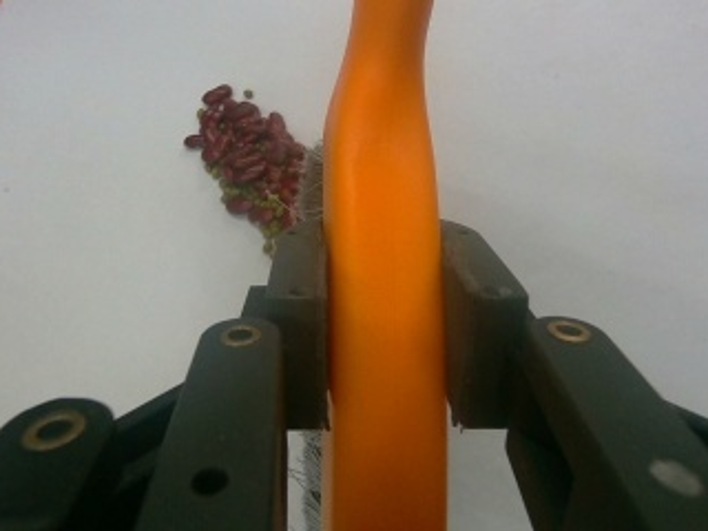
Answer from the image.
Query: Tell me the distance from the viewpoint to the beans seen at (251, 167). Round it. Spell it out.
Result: Twenty-four centimetres.
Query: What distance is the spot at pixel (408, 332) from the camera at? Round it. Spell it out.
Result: Nine centimetres.
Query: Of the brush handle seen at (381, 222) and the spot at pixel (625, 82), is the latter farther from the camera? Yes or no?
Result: Yes.
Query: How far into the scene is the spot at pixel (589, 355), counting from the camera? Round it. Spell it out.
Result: Seven centimetres.
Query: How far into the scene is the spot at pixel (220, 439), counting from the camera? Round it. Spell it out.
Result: Five centimetres.
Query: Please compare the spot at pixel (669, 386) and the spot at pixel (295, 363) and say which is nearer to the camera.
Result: The spot at pixel (295, 363).
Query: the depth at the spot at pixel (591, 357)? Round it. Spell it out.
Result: Seven centimetres.
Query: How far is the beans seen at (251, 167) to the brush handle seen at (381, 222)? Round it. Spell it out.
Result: Seventeen centimetres.
